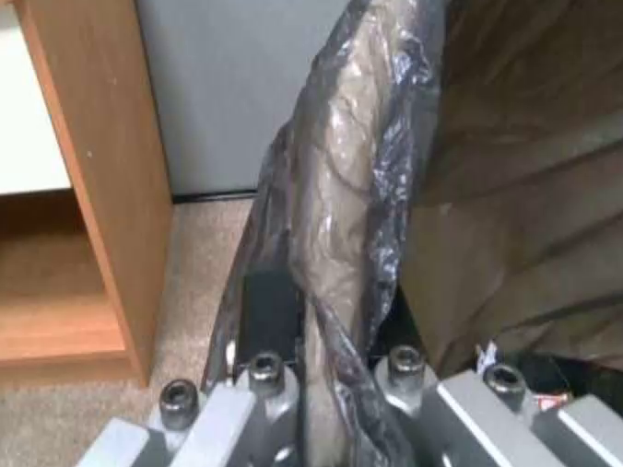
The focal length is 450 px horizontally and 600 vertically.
nearer of the surface at 215,30 and the surface at 9,30: The surface at 9,30
the surface at 82,335 distance to camera: 616 millimetres
true distance the surface at 139,98 to the surface at 90,169: 223 millimetres
the surface at 82,335 to the surface at 215,30 straight line: 405 millimetres
the surface at 89,180 range from camera: 468 millimetres
the surface at 205,242 vs the surface at 139,98 nearer: The surface at 139,98
Euclidean the surface at 205,242–the surface at 9,30: 489 millimetres
the surface at 90,169 z-depth: 469 millimetres
